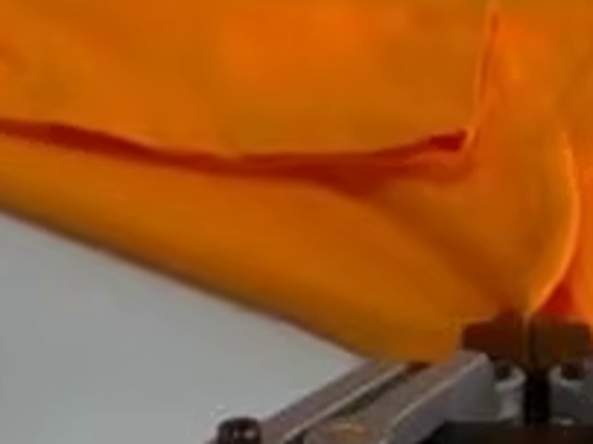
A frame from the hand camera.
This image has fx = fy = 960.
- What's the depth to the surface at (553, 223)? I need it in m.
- Around 0.254 m.
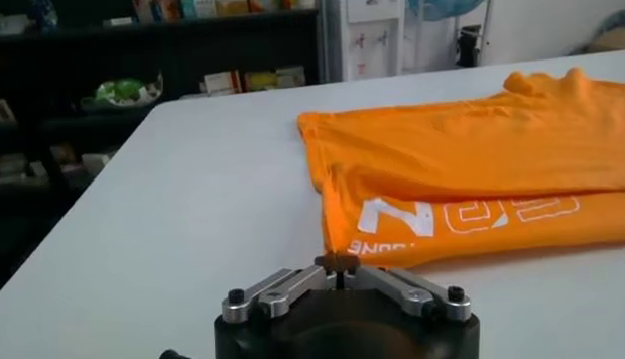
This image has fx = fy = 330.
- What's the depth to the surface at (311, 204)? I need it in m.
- Around 0.317 m.
